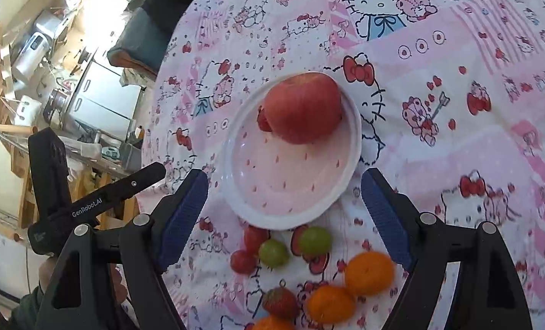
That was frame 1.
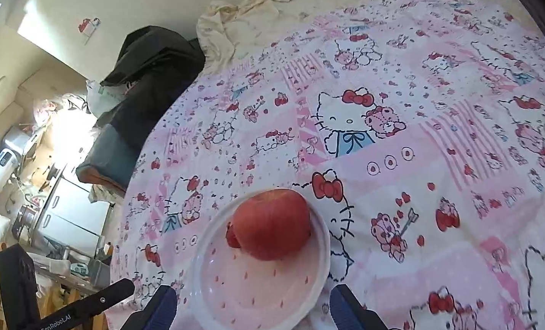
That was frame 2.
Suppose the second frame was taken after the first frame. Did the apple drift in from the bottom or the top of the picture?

the top

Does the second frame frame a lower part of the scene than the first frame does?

no

